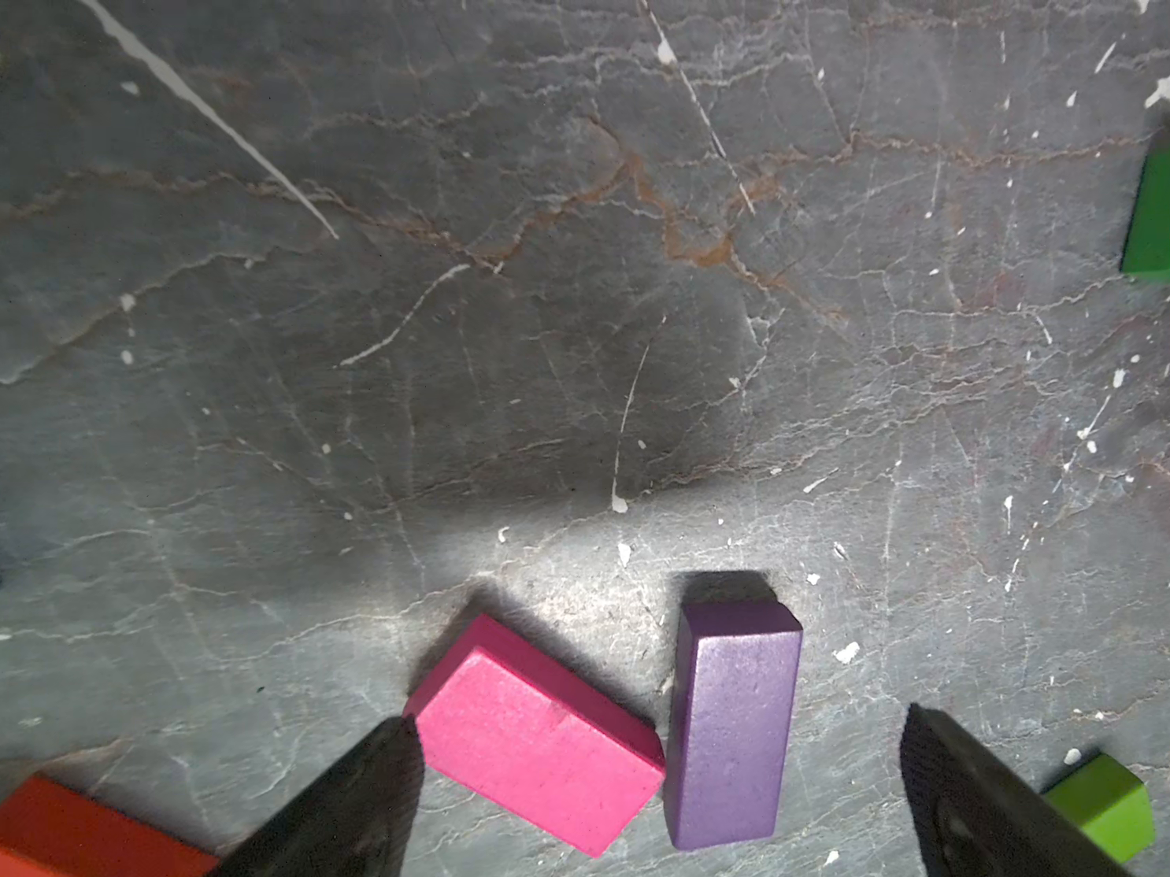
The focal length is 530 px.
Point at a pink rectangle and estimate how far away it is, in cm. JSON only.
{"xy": [520, 730], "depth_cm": 12.1}
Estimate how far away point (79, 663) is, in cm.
11.0
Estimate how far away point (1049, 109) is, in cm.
13.3
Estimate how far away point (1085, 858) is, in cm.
6.2
